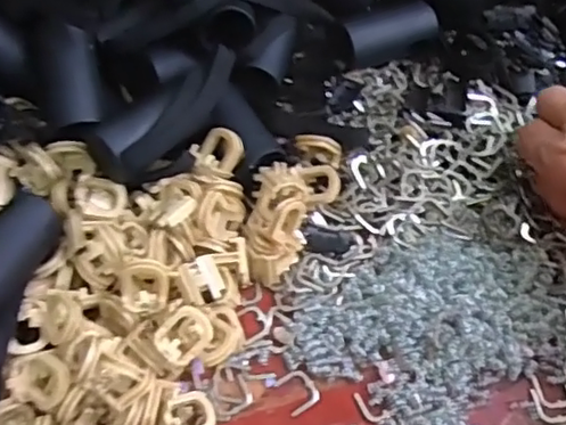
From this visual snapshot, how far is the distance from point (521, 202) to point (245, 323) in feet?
0.53

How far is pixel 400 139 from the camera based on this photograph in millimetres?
393

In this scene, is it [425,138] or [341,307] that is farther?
[425,138]

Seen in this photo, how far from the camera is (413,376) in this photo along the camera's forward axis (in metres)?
0.34

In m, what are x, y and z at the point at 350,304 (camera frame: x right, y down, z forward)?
(0.034, 0.046, 0.356)

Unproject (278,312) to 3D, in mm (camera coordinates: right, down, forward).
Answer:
(-2, 51, 360)

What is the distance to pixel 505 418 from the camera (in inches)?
13.27

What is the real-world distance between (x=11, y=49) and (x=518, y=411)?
31.2 centimetres

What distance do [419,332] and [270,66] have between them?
6.47 inches

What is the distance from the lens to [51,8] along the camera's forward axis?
349 mm

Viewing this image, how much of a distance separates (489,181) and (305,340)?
0.14 m

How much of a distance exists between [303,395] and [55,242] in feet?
0.47

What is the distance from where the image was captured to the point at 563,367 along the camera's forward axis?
0.34 meters

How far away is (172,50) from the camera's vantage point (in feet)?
1.24

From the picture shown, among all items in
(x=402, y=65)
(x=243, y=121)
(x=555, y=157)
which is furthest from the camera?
(x=402, y=65)

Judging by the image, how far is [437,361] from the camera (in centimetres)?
34.1

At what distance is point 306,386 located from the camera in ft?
1.14

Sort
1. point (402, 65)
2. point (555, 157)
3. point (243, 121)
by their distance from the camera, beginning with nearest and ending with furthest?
point (555, 157)
point (243, 121)
point (402, 65)

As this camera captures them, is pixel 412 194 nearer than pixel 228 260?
No

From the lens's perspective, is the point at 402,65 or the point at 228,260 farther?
the point at 402,65

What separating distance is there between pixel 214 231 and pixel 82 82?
103mm

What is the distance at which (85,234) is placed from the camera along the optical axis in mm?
338

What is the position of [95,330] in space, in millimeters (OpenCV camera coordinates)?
(-89, 56, 329)
